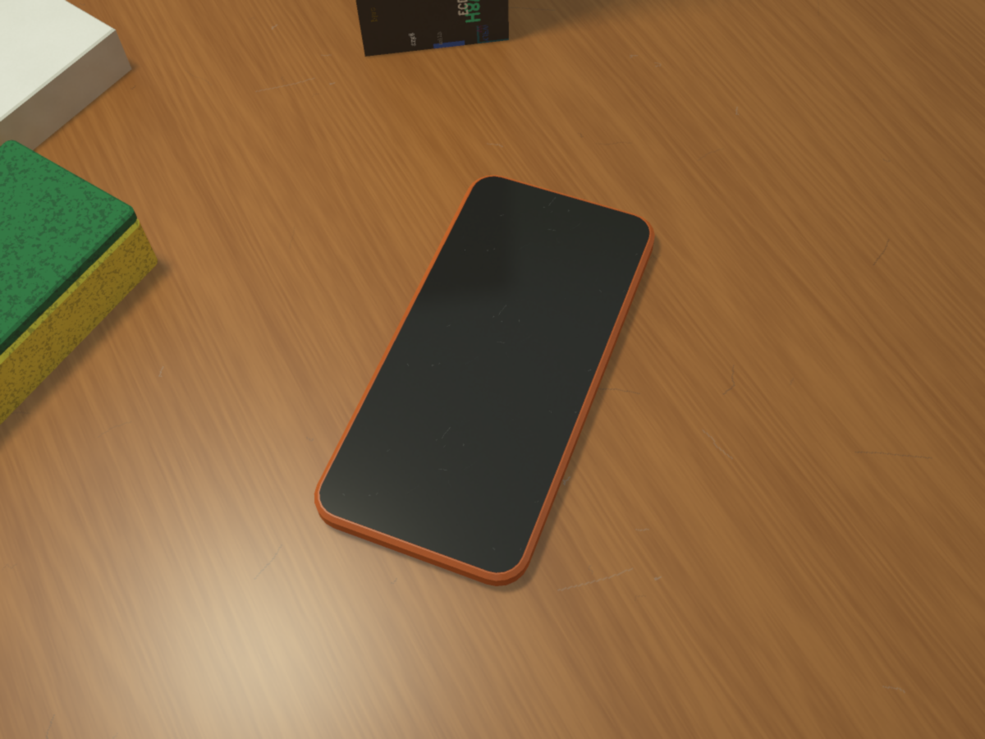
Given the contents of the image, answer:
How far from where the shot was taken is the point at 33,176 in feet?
1.317

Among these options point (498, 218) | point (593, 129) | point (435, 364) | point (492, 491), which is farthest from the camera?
point (593, 129)

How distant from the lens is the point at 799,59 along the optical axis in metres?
0.466

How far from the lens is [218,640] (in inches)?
13.65

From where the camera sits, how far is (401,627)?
13.68 inches

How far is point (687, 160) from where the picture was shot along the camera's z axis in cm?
44.0

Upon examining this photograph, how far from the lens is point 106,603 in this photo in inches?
13.93

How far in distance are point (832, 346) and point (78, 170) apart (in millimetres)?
298

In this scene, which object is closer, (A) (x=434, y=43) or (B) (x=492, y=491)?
(B) (x=492, y=491)

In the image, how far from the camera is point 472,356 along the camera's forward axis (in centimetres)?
38.7

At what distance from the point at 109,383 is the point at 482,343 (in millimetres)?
132

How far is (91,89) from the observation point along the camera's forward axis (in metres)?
0.459

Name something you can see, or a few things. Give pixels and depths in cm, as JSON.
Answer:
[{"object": "phone", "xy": [487, 381], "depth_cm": 38.2}]

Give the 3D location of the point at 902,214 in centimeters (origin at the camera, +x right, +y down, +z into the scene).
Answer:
(15.5, -5.9, 42.4)

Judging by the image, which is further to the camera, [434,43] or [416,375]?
[434,43]

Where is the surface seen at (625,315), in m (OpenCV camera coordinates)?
(0.047, -0.019, 0.397)

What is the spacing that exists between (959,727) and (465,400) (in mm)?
181
